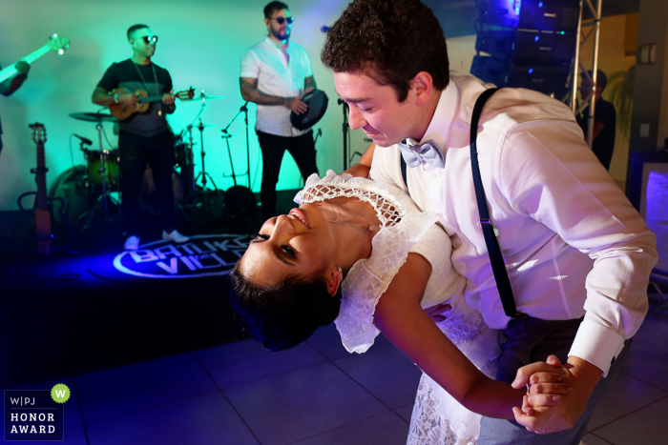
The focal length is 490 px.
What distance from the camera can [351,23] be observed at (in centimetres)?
113

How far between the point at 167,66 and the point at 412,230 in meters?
4.93

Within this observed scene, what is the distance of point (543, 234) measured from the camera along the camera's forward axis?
116 cm

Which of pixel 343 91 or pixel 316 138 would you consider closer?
pixel 343 91

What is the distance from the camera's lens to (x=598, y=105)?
609 centimetres

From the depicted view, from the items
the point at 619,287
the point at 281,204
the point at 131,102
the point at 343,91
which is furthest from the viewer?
the point at 281,204

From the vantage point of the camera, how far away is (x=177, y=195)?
526 centimetres

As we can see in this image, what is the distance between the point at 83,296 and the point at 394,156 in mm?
2959

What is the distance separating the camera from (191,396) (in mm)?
2596

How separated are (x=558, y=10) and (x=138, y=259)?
4.61 metres

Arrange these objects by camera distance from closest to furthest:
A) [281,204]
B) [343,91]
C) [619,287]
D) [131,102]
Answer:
1. [619,287]
2. [343,91]
3. [131,102]
4. [281,204]

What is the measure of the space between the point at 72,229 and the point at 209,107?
1.93 meters

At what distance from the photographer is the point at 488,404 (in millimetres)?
1053

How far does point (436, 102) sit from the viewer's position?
117 cm

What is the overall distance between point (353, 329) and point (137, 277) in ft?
10.3

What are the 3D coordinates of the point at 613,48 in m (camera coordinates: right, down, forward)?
(4.50, -2.82, 7.91)

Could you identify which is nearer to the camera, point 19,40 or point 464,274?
point 464,274

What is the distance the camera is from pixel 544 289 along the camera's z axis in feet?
3.98

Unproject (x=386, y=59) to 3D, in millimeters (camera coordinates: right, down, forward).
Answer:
(115, -360, 1081)

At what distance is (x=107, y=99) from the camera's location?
4605 millimetres

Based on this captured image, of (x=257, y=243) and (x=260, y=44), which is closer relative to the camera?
(x=257, y=243)

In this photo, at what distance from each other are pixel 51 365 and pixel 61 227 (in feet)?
7.49

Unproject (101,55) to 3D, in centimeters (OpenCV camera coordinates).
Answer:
(-243, -175, 514)
